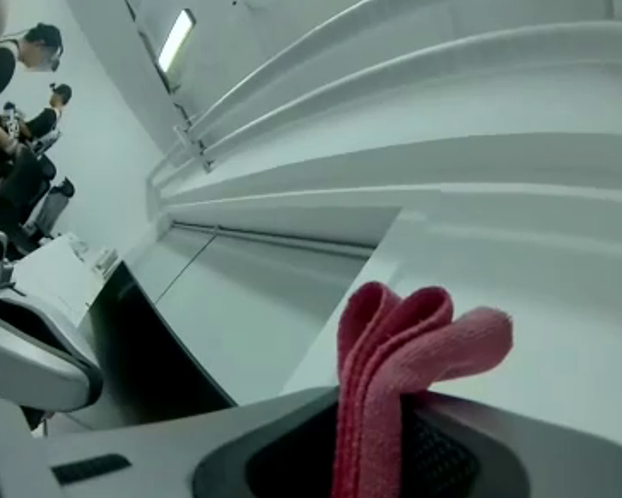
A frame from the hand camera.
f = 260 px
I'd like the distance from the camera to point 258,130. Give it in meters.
1.309 meters
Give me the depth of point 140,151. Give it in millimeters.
4053 millimeters
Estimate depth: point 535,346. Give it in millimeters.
306 millimeters
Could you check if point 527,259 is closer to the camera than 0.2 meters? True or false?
false
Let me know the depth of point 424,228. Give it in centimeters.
63.6 centimeters
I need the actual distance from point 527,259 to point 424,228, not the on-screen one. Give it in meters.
0.273 meters
